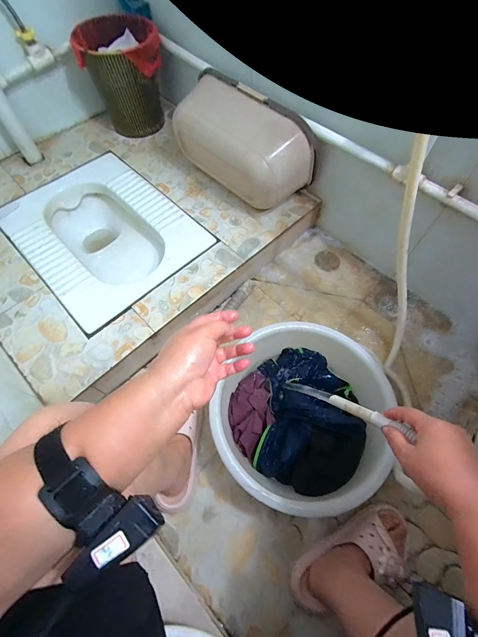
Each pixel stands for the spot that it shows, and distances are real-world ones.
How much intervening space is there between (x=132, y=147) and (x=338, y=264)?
79.2 centimetres

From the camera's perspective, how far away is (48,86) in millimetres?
931

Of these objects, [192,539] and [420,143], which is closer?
[420,143]

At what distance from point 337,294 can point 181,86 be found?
0.891m

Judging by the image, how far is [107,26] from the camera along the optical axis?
896 mm

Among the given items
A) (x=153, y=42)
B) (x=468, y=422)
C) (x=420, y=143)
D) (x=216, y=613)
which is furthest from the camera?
(x=153, y=42)

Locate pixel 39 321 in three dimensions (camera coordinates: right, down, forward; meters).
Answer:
(-0.479, 0.007, 0.726)

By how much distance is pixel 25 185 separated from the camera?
3.084 feet

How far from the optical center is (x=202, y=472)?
0.660 metres

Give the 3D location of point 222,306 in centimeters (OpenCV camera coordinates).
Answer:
(-4.7, -3.4, 86.8)

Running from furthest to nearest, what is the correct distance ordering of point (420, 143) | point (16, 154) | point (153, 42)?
point (16, 154)
point (153, 42)
point (420, 143)

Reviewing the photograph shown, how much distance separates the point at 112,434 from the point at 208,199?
2.679ft

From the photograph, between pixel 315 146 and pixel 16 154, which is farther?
pixel 16 154

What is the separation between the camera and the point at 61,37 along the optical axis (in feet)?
2.929

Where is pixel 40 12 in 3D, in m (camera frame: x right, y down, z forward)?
(-0.543, -0.839, 0.829)

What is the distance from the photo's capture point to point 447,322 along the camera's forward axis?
823 mm

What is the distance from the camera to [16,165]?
0.977 meters

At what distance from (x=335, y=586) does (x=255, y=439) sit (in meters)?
0.272

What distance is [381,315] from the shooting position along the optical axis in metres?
0.859

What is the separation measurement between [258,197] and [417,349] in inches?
23.29

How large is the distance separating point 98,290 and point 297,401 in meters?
0.572

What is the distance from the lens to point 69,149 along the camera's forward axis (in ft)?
3.351

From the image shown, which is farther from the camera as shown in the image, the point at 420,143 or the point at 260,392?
the point at 260,392
